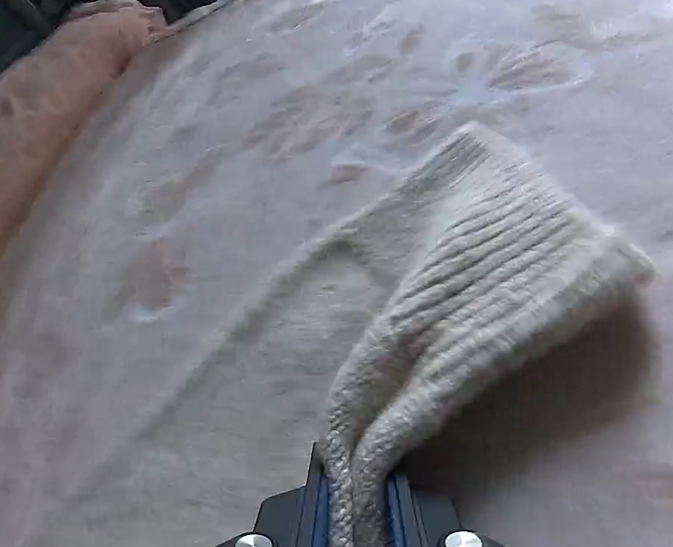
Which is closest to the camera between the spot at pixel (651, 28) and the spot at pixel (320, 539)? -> spot at pixel (320, 539)
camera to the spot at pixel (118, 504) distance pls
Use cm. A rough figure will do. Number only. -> 17
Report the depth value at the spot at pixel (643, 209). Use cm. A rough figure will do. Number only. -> 13
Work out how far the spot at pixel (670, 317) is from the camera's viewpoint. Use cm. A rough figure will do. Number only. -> 11
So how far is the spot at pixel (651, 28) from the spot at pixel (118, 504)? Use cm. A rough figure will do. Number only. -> 36
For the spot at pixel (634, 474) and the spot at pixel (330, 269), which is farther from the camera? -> spot at pixel (330, 269)
